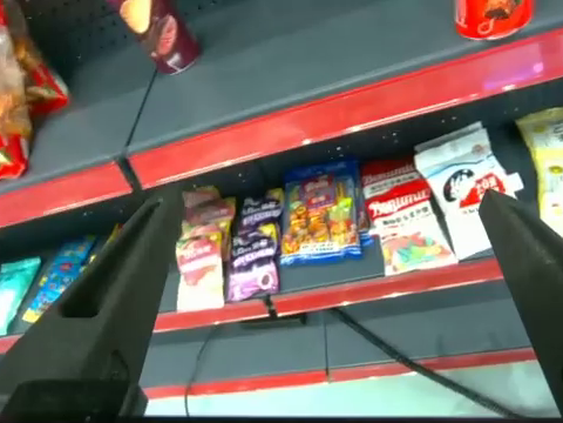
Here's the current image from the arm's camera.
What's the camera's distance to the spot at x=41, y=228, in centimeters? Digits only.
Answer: 113.7
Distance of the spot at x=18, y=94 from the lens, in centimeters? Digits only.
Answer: 56.7
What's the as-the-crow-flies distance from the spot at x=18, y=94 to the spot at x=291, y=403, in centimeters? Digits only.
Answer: 95.4
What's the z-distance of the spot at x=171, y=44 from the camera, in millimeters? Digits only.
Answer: 510
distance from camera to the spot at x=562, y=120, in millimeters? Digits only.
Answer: 712
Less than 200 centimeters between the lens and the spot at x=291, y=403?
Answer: Yes.
